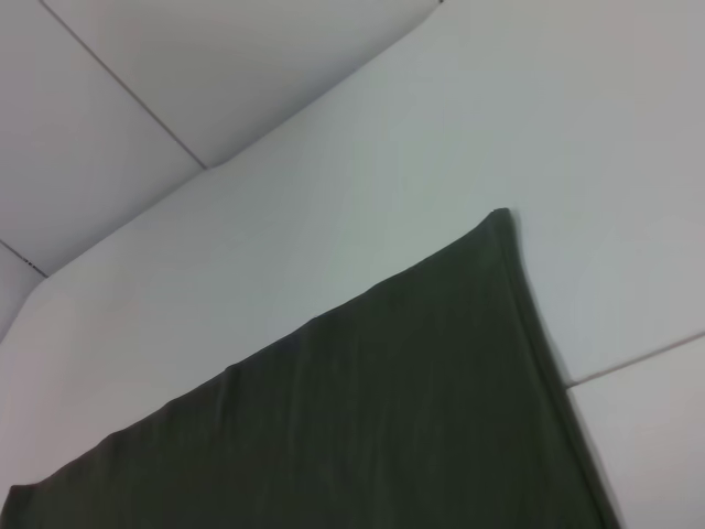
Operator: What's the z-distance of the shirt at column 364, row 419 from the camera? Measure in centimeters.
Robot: 40.0cm.
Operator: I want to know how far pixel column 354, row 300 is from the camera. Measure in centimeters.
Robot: 49.1cm.
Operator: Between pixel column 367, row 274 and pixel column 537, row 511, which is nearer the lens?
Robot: Pixel column 537, row 511.
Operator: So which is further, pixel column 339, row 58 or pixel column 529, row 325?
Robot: Pixel column 339, row 58.
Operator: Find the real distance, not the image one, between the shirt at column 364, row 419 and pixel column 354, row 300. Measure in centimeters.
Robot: 11.3cm.
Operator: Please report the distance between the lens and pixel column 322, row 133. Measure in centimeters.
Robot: 75.5cm.
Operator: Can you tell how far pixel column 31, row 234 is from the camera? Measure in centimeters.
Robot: 106.1cm.
